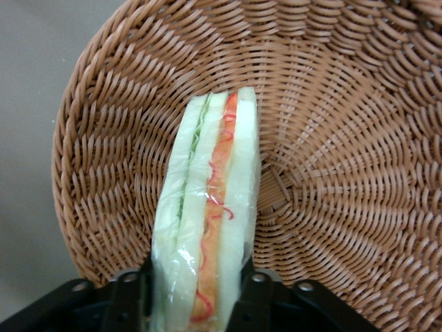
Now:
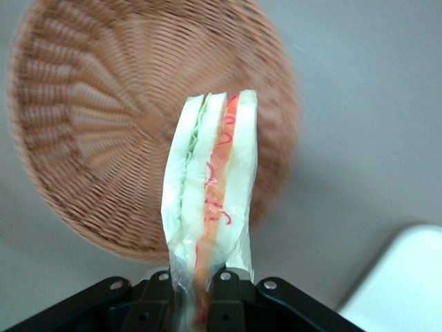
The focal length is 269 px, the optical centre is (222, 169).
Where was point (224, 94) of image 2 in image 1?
moved
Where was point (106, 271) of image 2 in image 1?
out of view
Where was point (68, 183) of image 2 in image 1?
[119, 243]
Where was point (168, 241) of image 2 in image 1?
moved
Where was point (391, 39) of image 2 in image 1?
out of view
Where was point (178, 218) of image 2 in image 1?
moved
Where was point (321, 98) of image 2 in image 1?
out of view
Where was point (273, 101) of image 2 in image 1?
out of view
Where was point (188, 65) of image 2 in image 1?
[332, 121]
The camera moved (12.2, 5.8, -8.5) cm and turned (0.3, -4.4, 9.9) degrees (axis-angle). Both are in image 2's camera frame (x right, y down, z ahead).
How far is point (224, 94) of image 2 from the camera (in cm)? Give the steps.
Match in image 1: it moved, so can't triangulate
Depth ≈ 17.6 cm
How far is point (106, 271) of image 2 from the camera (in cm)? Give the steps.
Match in image 1: out of view, so can't triangulate
Depth ≈ 37.3 cm
